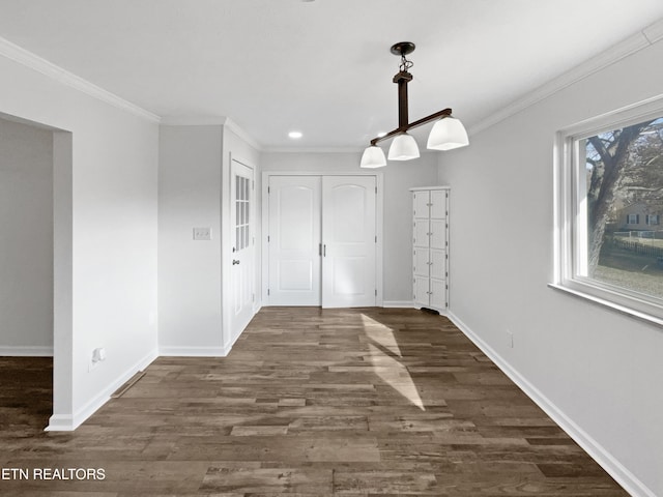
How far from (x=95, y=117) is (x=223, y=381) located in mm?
2273

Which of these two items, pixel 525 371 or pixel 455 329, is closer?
pixel 525 371

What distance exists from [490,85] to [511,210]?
3.63 ft

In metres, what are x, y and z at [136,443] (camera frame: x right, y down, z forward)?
(-1.20, 1.20, 2.36)

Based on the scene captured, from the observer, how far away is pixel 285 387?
122 inches

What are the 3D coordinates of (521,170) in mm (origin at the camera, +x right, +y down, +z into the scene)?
(1553, -639, 3135)

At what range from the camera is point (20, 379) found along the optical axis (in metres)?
3.26

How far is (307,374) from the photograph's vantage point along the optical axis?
337 centimetres

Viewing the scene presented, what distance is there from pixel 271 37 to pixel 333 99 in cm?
119

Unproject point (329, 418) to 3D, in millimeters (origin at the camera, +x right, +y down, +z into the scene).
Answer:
(-11, 1168, 2631)

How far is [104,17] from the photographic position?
5.81 ft

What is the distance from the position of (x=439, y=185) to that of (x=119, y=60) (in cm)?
417

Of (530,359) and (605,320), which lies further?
(530,359)

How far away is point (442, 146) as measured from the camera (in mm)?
1931

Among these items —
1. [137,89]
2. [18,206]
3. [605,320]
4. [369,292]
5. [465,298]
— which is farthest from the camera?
[369,292]

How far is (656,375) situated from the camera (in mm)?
1814

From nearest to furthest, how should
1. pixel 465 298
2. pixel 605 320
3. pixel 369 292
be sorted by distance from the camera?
pixel 605 320, pixel 465 298, pixel 369 292

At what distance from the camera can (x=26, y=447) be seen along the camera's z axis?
2.31 m

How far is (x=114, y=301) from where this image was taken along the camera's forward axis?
3057 mm

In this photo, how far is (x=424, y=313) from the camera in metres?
5.37

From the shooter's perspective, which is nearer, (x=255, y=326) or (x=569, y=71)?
(x=569, y=71)

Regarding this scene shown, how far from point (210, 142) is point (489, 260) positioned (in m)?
2.98

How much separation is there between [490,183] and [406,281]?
7.45 feet
